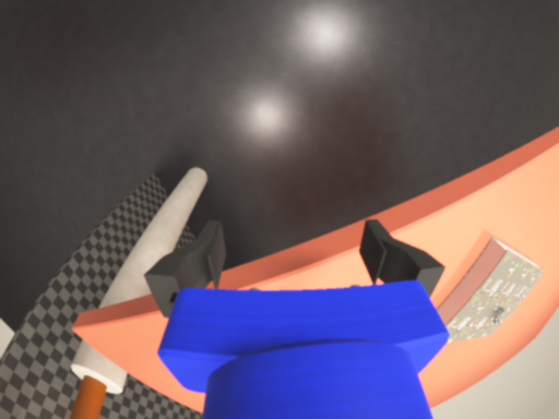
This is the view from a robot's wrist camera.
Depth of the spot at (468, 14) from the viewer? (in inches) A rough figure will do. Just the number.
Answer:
26
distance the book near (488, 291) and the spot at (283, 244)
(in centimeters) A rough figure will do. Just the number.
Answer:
102
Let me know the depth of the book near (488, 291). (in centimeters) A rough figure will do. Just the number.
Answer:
17
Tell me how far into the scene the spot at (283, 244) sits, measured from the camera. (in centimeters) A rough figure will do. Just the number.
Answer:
117
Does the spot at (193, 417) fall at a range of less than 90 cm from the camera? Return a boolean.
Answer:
true
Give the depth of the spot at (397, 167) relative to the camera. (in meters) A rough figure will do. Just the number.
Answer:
1.02
